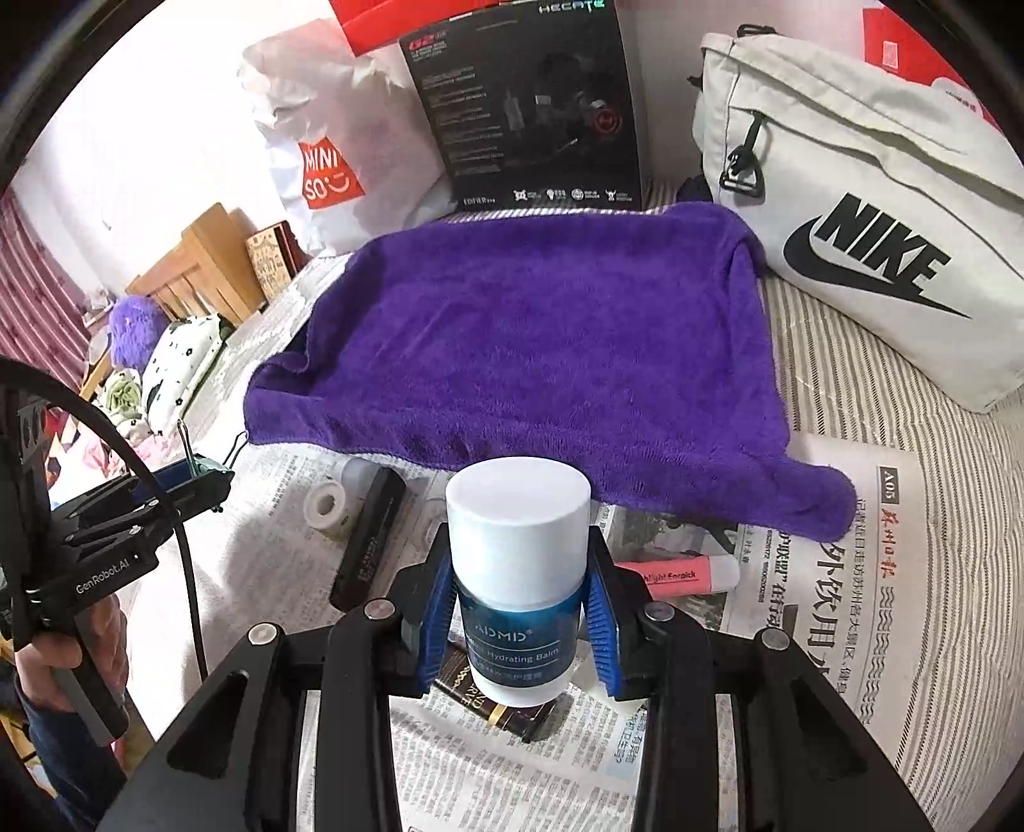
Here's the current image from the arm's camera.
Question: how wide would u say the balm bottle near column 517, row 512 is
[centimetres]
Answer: approx. 3 centimetres

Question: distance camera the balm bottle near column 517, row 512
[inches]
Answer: approx. 3 inches

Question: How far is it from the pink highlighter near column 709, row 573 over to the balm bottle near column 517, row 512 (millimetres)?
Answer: approx. 108 millimetres

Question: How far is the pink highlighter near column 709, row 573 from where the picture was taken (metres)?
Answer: approx. 0.14 metres

